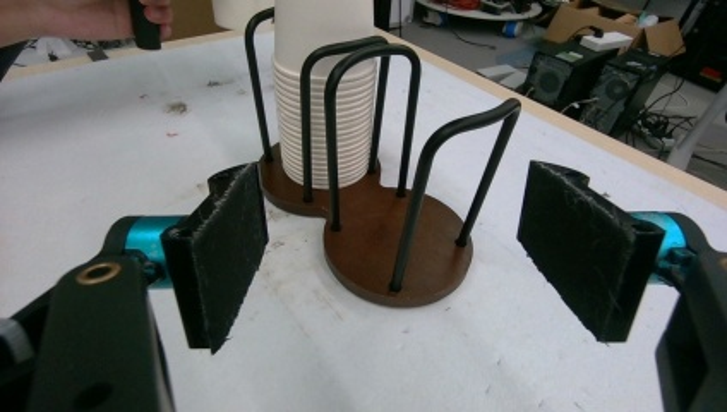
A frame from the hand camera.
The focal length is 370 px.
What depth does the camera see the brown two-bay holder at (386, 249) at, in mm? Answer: 259
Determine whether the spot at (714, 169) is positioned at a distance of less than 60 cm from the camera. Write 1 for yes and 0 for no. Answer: 0
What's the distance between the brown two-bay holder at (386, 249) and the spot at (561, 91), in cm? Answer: 150
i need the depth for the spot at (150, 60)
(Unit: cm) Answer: 49
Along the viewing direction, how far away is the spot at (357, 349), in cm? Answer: 22
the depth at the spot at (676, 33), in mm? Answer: 2160
